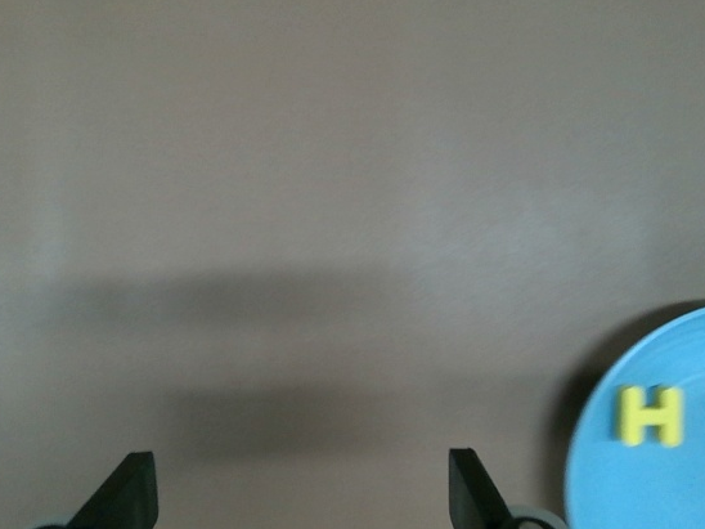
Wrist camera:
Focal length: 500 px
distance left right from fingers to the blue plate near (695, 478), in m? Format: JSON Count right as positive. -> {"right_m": 0.205}
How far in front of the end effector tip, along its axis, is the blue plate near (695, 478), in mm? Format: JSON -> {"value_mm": 93}
